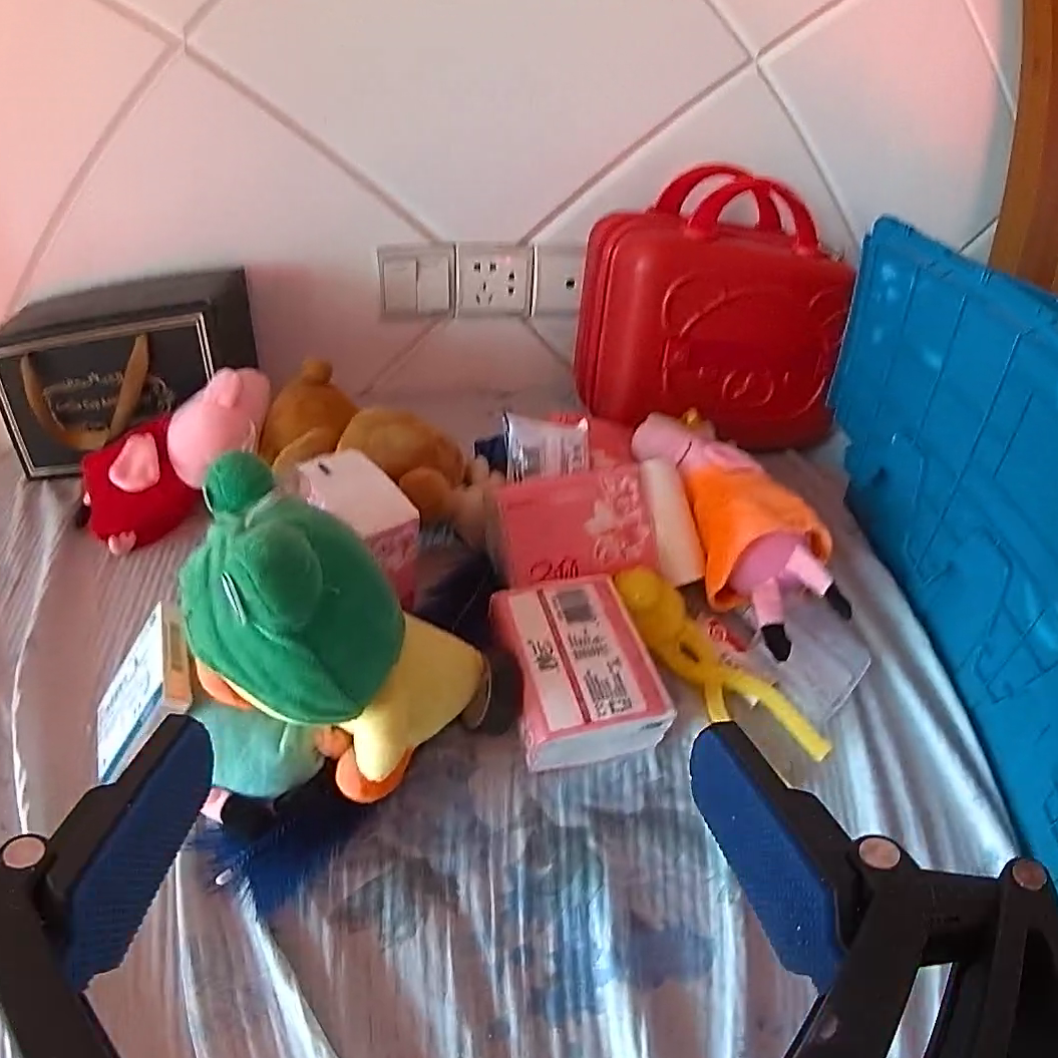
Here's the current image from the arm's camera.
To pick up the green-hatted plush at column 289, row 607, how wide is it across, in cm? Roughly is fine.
10 centimetres

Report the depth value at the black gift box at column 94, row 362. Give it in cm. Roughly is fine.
Close to 48 centimetres.

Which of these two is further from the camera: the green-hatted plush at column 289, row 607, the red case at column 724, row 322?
The red case, I'd say.

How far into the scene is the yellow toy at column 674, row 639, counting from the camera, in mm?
Maybe 396 millimetres.

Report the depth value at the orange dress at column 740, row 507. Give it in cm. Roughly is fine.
Roughly 39 centimetres.

